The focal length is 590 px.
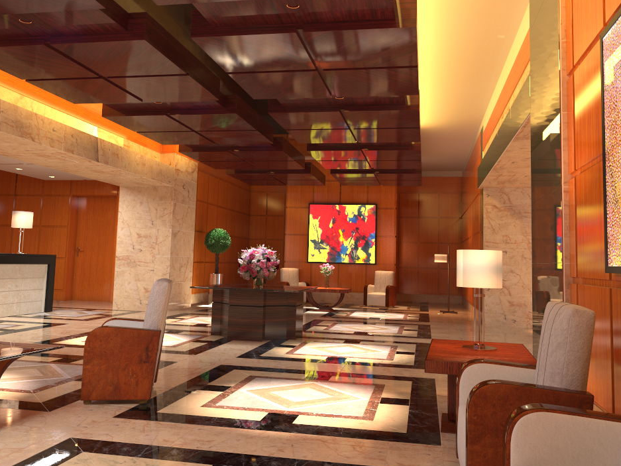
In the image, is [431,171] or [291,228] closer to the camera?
[291,228]

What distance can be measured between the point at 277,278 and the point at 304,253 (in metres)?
2.69

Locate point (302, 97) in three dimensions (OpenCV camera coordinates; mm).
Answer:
(-103, -1770, 7568)

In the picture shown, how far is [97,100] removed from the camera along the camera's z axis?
802 cm

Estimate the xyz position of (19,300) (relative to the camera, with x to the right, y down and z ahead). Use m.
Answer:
(-5.45, 1.26, 11.08)

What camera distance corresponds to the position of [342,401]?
4972 mm

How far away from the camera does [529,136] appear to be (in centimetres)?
708

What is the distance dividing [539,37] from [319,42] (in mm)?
2094

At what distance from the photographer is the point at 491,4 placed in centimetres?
670

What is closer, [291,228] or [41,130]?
[41,130]

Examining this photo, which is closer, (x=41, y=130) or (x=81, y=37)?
(x=81, y=37)

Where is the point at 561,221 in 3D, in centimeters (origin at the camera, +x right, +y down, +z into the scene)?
(197, -9, 462)

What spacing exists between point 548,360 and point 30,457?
9.48 ft

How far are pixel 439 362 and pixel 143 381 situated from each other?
2.30 m

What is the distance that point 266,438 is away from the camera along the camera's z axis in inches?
153

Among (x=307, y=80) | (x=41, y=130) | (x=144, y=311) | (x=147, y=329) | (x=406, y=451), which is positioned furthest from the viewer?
(x=144, y=311)

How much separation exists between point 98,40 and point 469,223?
10986 millimetres

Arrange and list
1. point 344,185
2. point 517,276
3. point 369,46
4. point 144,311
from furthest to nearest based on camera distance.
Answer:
point 344,185 → point 144,311 → point 517,276 → point 369,46

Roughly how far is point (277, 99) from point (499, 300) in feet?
20.2

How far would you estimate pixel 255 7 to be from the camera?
5114mm

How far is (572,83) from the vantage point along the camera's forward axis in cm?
446

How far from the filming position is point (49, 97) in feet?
30.0

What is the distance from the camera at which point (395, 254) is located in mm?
16723
